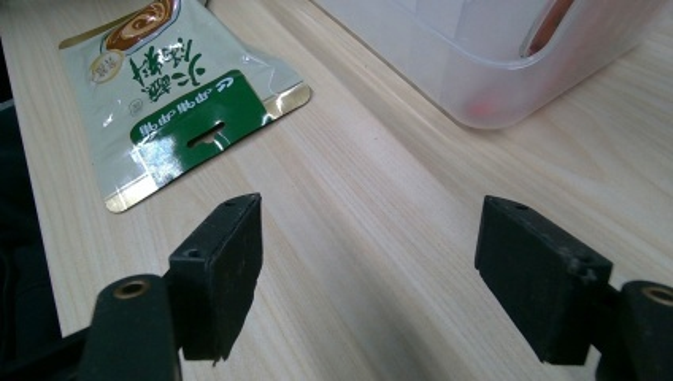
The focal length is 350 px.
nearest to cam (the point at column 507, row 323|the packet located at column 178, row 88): the point at column 507, row 323
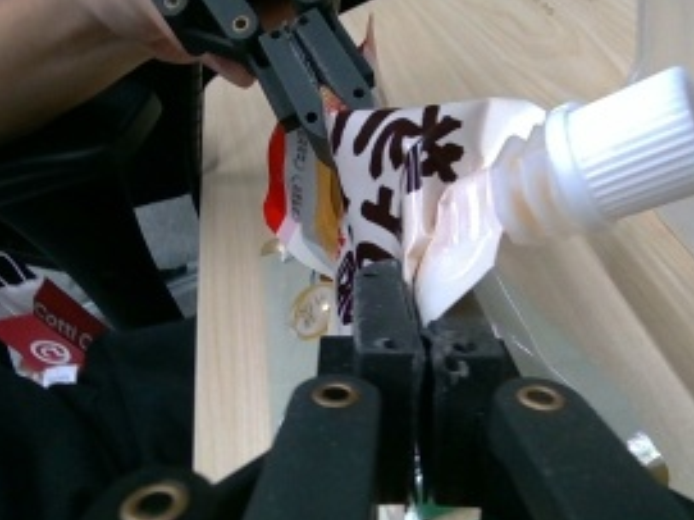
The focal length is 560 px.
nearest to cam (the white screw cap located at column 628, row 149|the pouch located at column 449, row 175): the white screw cap
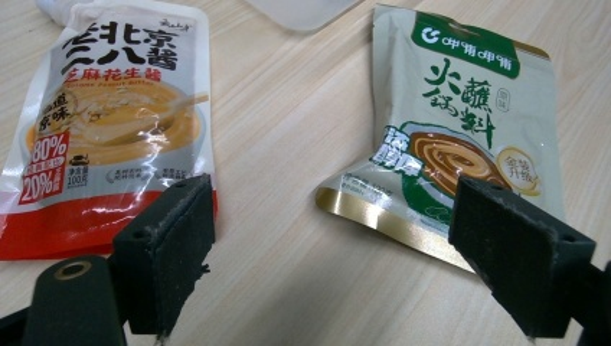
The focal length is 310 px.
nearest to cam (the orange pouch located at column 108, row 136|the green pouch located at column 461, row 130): the orange pouch
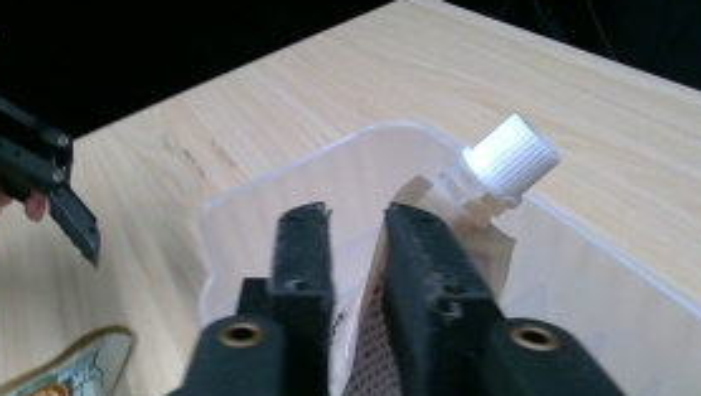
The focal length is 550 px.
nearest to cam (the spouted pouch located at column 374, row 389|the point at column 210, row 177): the spouted pouch located at column 374, row 389
